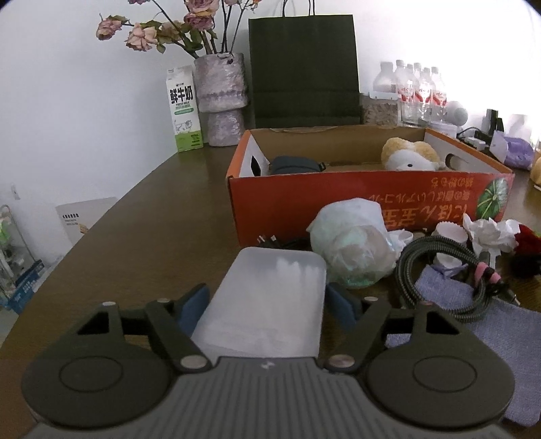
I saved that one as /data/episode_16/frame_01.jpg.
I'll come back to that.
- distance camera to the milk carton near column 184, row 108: 581 mm
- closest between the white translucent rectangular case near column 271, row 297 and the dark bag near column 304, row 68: the white translucent rectangular case
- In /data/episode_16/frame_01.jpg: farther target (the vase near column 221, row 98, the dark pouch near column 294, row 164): the vase
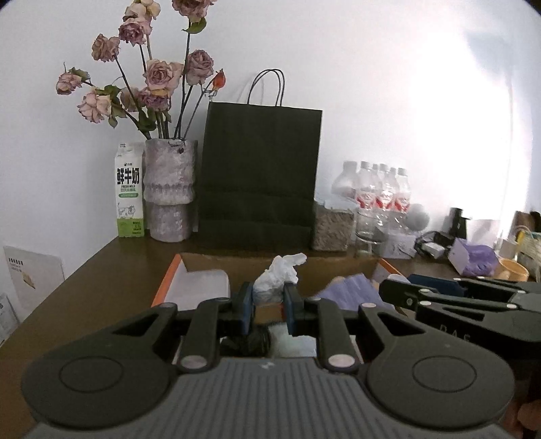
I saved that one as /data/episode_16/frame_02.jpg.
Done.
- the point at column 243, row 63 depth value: 560 mm
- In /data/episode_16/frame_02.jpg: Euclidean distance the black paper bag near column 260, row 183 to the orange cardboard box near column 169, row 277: 316 mm
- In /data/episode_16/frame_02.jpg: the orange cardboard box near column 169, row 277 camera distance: 294 mm
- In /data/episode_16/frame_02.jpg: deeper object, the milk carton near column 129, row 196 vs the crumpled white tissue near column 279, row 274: the milk carton
